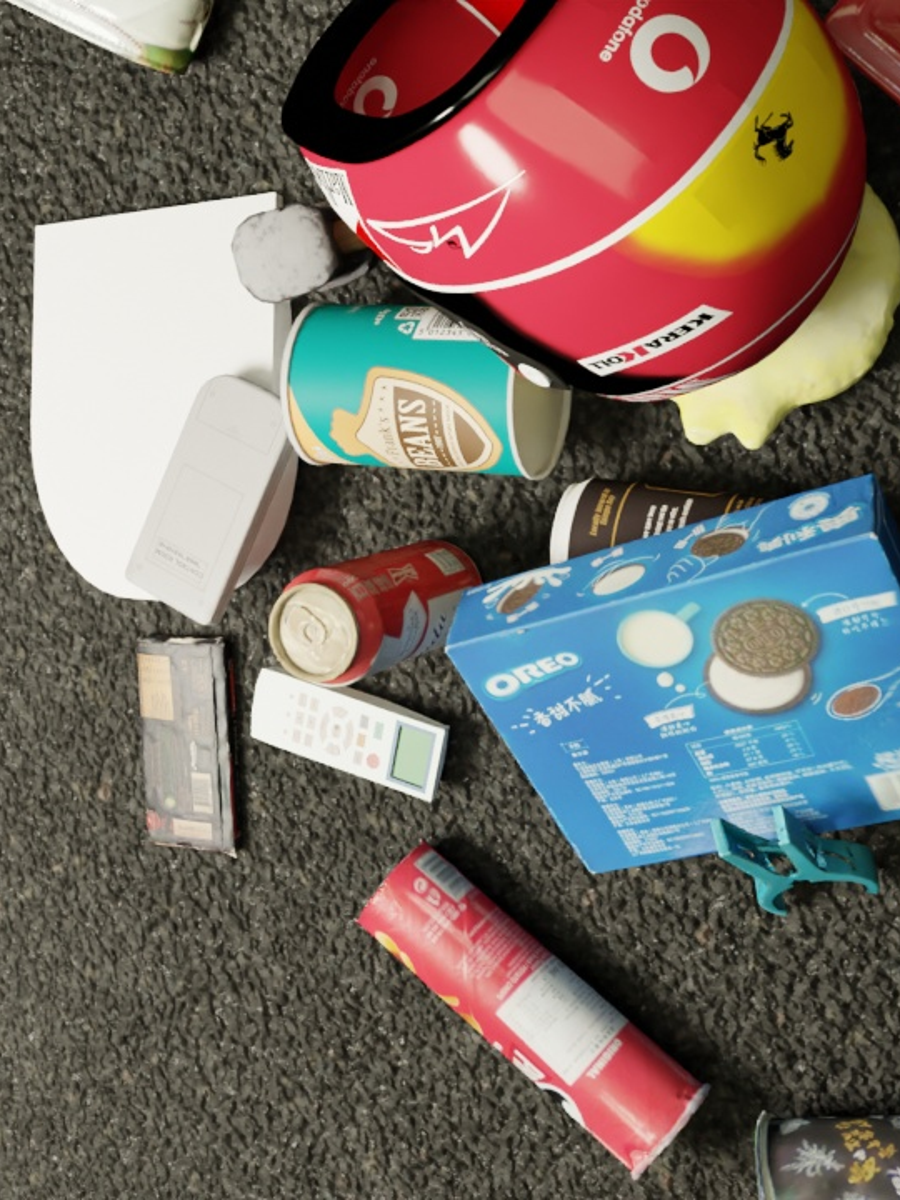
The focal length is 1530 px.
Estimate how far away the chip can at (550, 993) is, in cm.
95.5
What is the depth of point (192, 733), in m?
1.060
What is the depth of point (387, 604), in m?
0.866
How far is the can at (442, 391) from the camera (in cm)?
90.1
